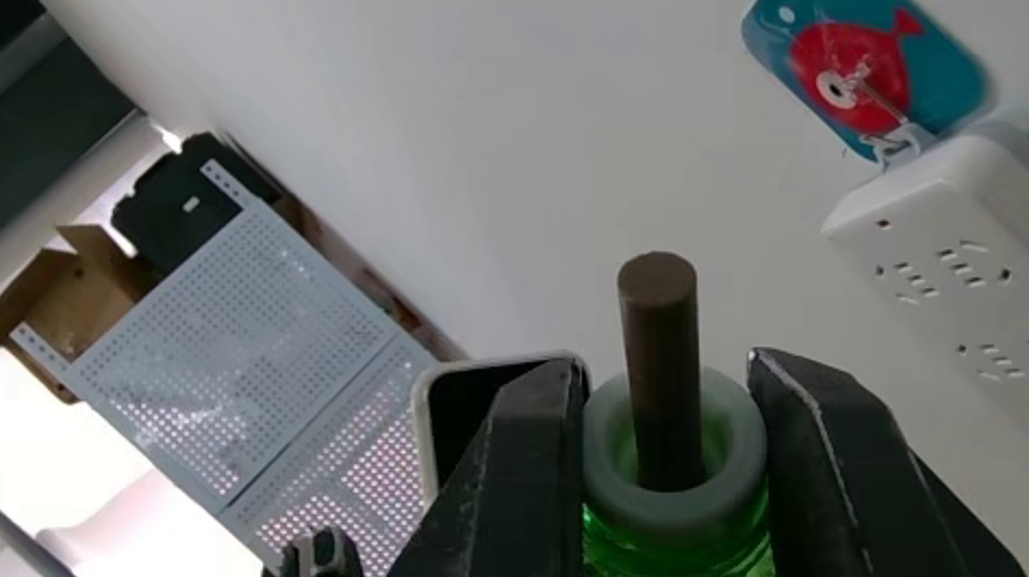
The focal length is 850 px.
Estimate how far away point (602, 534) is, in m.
0.087
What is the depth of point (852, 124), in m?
0.288
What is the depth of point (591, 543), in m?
0.087
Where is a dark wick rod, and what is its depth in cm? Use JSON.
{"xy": [656, 335], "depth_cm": 7.9}
